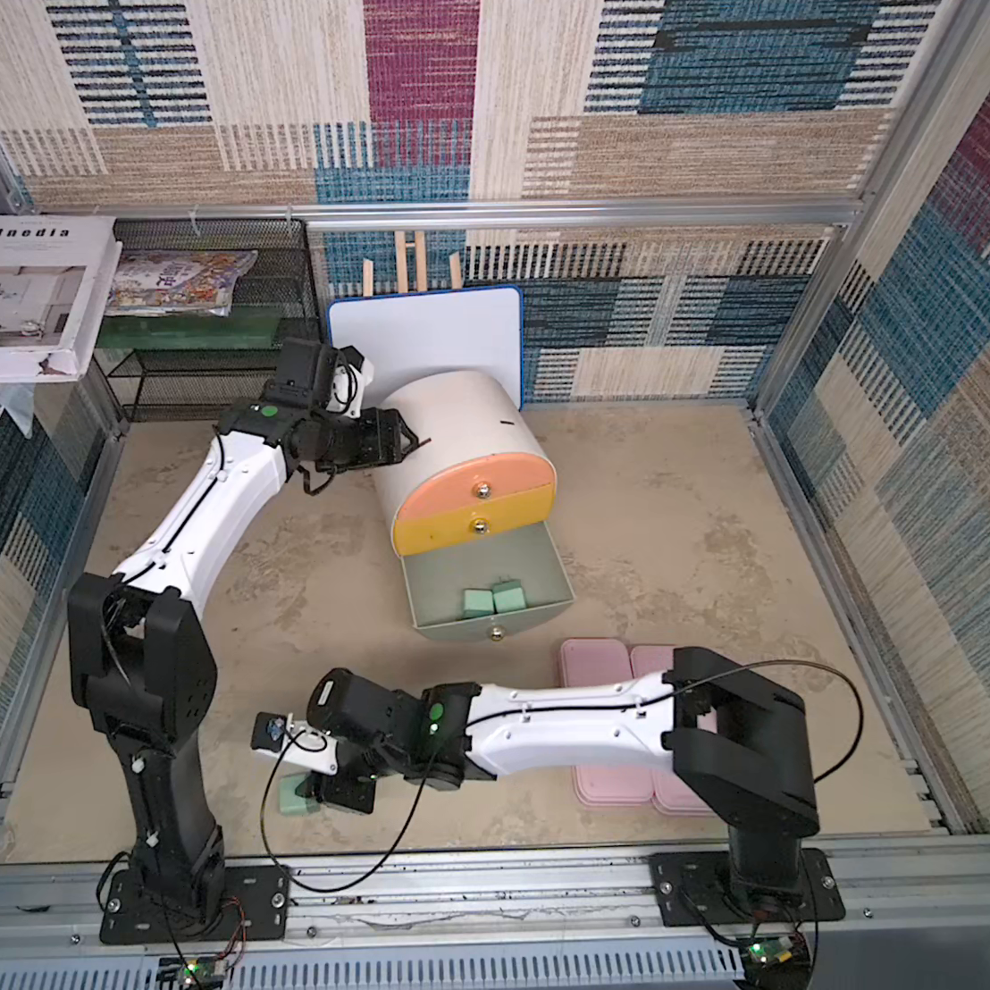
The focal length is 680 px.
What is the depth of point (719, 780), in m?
0.438
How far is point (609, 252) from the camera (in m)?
1.042
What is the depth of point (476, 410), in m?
0.926
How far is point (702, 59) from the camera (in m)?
0.819
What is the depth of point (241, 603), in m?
0.994
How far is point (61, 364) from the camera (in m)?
0.739
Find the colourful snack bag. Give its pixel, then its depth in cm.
(186, 281), 85.4 cm
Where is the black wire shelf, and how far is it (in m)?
(203, 316), 0.830 m
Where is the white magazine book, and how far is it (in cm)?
(18, 298), 76.4 cm
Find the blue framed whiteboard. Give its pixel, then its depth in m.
(479, 331), 1.069 m
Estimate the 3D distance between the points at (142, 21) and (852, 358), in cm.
105.8
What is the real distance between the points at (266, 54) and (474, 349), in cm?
48.7
